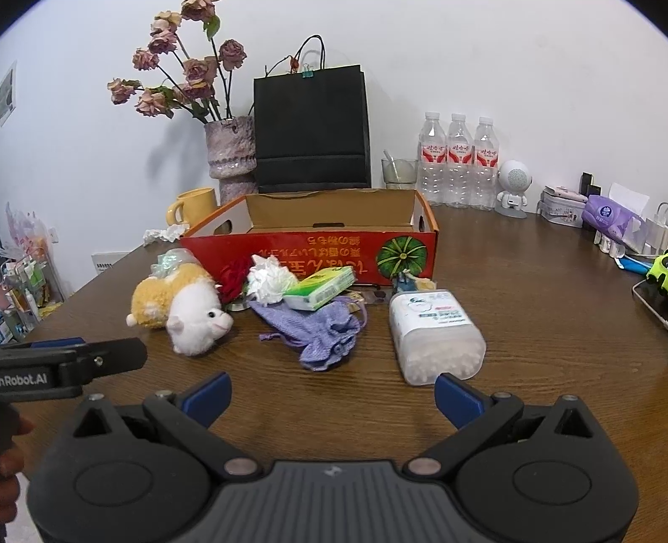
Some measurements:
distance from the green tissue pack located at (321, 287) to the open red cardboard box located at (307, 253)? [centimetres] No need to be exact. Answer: 8 cm.
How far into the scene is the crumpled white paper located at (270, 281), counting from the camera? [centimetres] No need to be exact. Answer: 32 cm.
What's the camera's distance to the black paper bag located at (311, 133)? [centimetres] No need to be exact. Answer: 64 cm.
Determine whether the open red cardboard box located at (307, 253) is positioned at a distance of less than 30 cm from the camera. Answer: Nope.
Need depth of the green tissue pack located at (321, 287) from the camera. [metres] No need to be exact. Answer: 0.31 m.
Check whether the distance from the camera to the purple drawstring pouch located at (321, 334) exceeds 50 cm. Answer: Nope.
